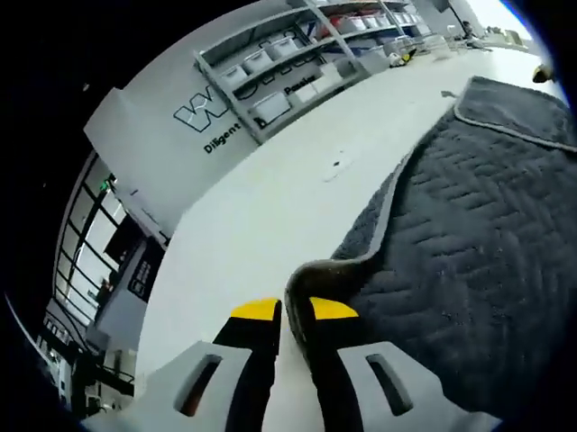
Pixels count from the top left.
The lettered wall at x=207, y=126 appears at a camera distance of 2.032 m.
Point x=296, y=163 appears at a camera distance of 0.350 m.
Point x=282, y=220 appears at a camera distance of 0.230 m.
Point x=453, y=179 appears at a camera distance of 0.110 m.
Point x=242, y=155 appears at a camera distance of 2.315 m.
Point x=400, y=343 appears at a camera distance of 0.068 m.
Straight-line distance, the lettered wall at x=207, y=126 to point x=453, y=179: 2.500 m.
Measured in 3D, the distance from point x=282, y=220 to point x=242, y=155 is 2.313 m.
